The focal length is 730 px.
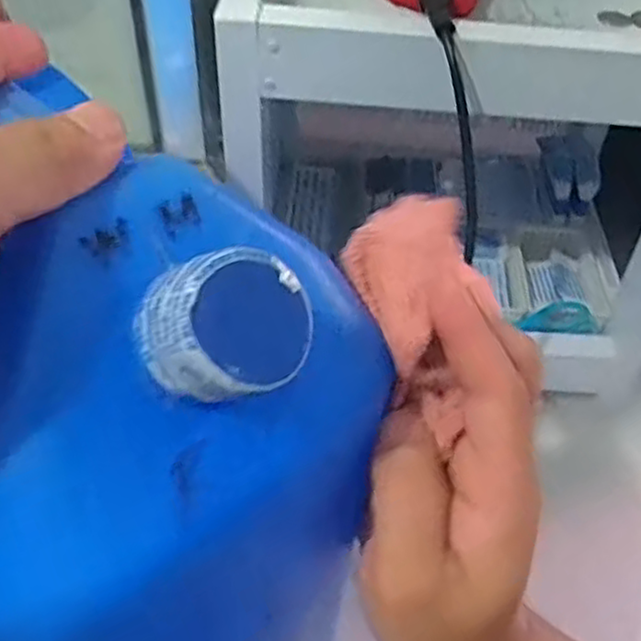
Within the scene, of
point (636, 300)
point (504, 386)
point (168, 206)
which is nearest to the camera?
point (168, 206)

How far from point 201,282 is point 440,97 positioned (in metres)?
0.29

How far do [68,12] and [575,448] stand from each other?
0.63 metres

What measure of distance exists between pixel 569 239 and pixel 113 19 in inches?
19.62

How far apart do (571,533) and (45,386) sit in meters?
0.56

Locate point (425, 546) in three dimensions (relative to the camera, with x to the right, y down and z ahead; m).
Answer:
(0.036, 0.076, 0.249)

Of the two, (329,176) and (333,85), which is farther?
(329,176)

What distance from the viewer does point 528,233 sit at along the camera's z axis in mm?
731

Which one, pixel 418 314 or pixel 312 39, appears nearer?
pixel 418 314

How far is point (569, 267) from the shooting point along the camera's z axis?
70.7 centimetres

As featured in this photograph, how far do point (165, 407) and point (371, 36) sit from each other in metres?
0.31

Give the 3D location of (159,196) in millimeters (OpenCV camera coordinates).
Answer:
(-45, -35, 210)

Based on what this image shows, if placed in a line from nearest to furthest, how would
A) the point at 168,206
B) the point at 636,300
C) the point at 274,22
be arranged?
1. the point at 168,206
2. the point at 274,22
3. the point at 636,300

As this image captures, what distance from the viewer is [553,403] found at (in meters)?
0.68

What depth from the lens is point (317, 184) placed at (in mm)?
787

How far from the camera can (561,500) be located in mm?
654

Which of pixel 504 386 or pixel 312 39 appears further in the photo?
pixel 312 39

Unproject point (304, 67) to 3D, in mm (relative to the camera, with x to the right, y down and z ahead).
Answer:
(-10, -158, 451)

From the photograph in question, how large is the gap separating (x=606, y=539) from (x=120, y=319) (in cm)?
56.8

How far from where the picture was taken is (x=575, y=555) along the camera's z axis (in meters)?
0.63

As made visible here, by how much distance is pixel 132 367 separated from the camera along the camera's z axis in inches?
7.83

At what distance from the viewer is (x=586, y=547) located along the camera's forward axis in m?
0.63

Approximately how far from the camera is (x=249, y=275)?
189 mm
